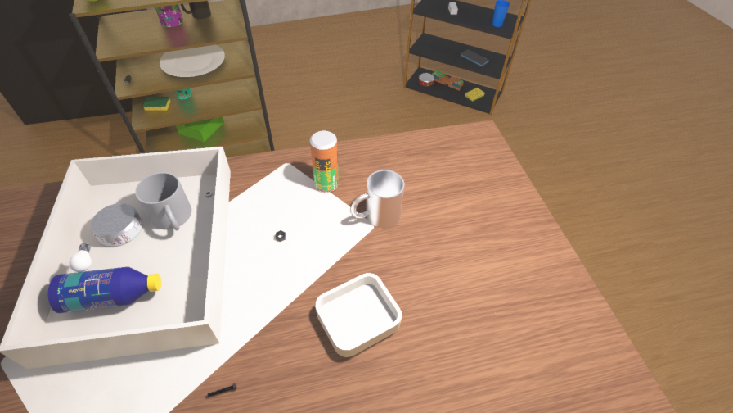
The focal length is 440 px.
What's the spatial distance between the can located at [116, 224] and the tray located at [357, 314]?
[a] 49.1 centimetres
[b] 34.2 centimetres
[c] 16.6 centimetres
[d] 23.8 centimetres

a

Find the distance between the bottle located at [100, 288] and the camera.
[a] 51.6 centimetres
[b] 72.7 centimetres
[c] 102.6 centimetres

b

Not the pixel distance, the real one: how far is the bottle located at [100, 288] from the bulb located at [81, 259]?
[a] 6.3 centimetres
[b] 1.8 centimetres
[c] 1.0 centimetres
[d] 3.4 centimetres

a

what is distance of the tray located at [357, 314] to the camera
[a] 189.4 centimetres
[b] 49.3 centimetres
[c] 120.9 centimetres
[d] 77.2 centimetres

d

